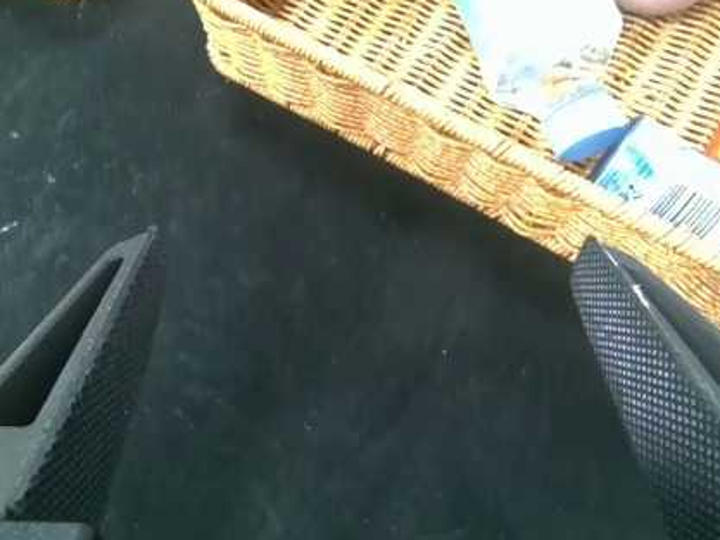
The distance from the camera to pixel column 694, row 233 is 240 millimetres.
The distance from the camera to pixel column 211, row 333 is 285 millimetres.
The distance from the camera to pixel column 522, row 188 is 256 millimetres.
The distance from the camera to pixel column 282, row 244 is 297 millimetres.
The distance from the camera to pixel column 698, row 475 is 83 millimetres.
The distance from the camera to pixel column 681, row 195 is 241 millimetres.
